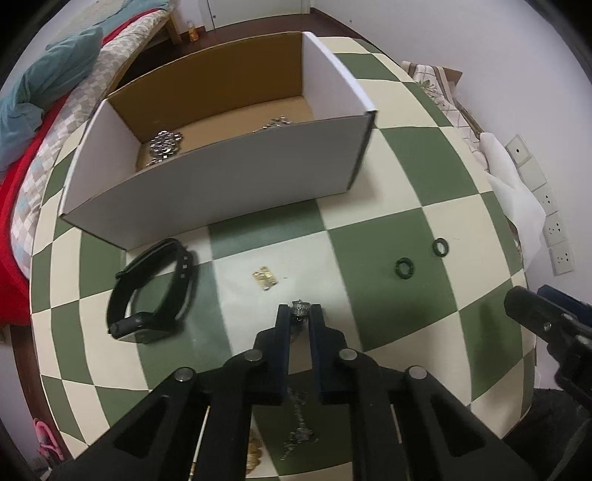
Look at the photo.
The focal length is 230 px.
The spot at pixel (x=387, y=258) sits 138 millimeters from the camera.
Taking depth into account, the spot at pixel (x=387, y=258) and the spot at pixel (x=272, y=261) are 73 millimeters apart.
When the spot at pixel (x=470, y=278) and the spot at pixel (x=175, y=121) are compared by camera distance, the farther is the spot at pixel (x=175, y=121).
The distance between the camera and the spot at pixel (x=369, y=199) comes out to 149 millimeters.
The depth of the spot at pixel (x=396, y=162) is 158 millimeters.
